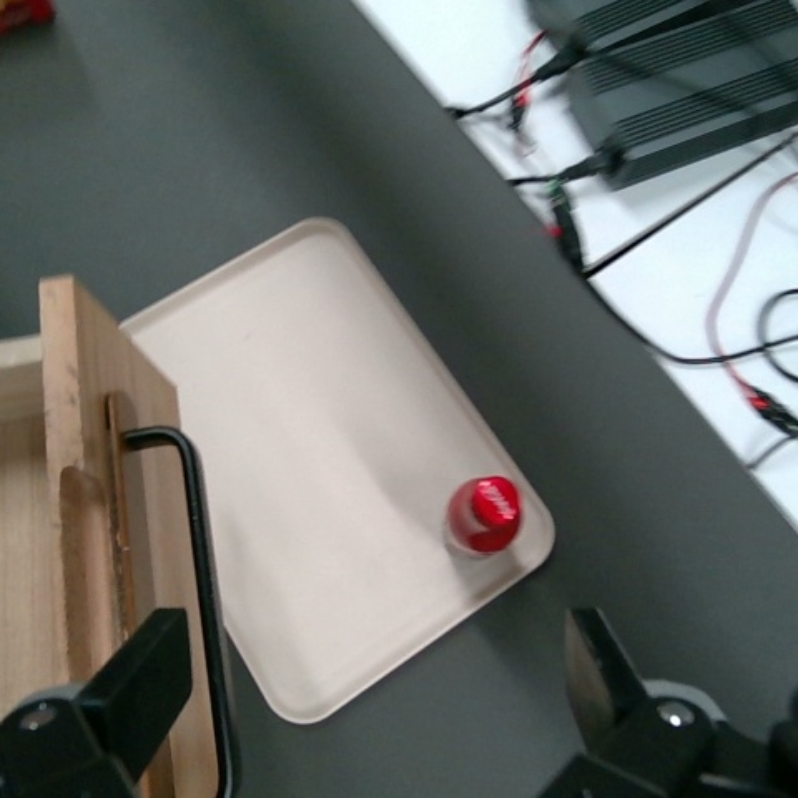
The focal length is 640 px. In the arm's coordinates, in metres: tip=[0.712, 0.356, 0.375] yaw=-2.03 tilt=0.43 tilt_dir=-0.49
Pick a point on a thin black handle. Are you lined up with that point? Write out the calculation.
Thin black handle: at (150, 436)
Spot straight below the gripper: (399, 602)
Offset right in the image ≈ -0.105 m
Offset up in the image ≈ 0.075 m
Image right, in the arm's axes = (cos(yaw), sin(yaw)) = (cos(-2.03), sin(-2.03)) = (-0.443, -0.896)
Image up, in the arm's axes = (-sin(yaw), cos(yaw)) = (0.896, -0.443)
Move = offset right × image right + offset up × image up = -0.105 × (-0.443, -0.896) + 0.075 × (0.896, -0.443) = (0.114, 0.061) m
Target = tip + move = (0.712, 0.356) + (0.114, 0.061) = (0.826, 0.417) m
Distance to move = √(0.114² + 0.061²) = 0.129 m
Lined up (within 0.02 m)? 0.129 ≥ 0.02, so no
